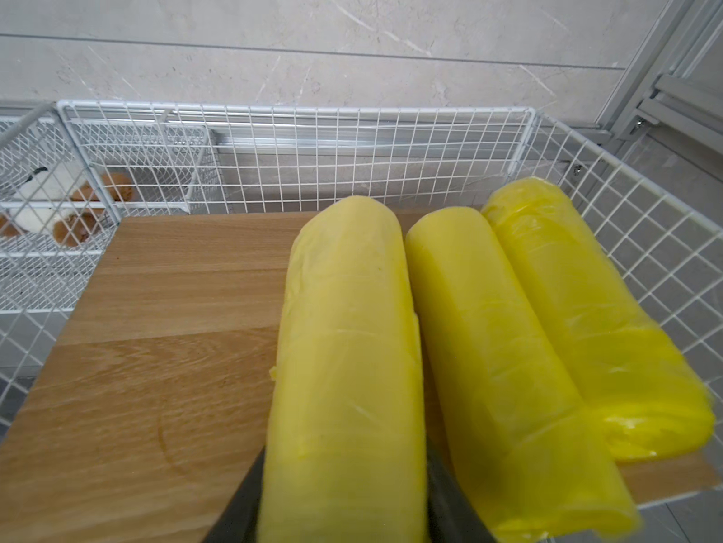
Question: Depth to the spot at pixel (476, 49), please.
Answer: 293mm

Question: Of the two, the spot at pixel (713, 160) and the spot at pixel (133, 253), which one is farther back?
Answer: The spot at pixel (713, 160)

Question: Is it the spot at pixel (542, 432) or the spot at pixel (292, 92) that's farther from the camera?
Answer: The spot at pixel (292, 92)

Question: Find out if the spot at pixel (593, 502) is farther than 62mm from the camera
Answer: Yep

